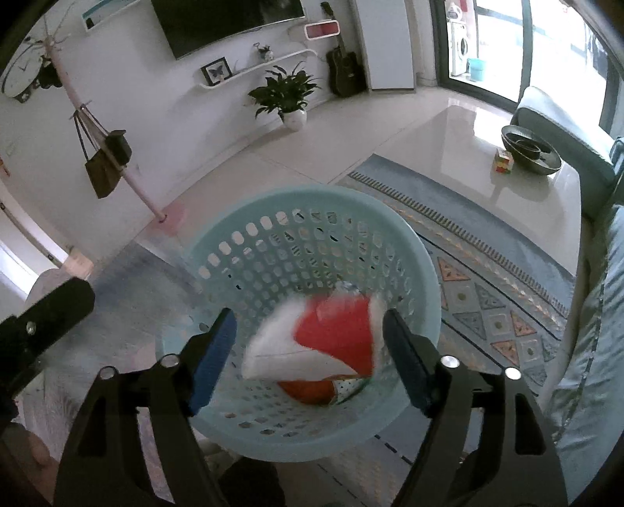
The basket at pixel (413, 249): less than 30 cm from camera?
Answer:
yes
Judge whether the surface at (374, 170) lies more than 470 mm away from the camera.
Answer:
yes
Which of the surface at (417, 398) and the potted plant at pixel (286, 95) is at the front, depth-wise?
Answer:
the surface at (417, 398)
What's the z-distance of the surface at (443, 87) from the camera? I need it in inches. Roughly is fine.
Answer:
72 in
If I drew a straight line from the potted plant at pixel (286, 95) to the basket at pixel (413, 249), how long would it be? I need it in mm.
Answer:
1664 mm
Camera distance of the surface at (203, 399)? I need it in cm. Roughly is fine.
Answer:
7 cm
